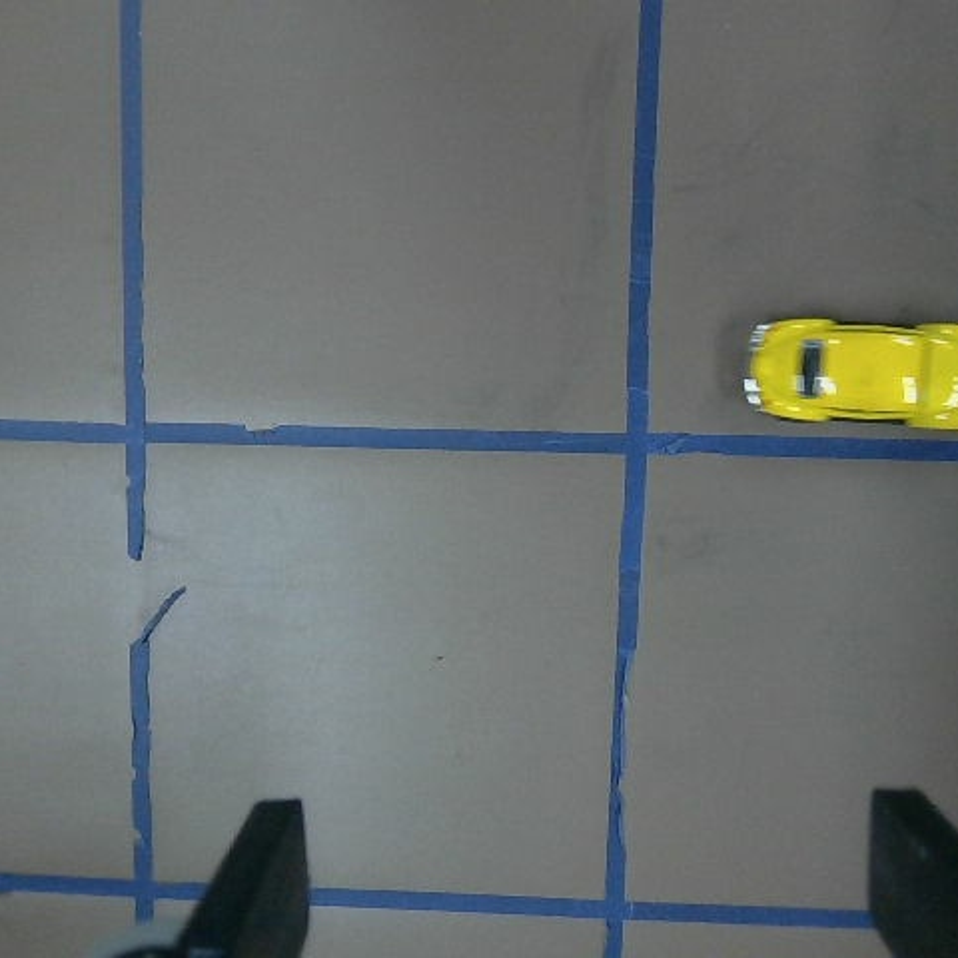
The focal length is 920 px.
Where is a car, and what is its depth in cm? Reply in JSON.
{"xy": [817, 370], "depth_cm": 42.3}
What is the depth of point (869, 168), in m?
0.429
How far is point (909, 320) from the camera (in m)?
0.437
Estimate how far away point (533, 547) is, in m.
0.454
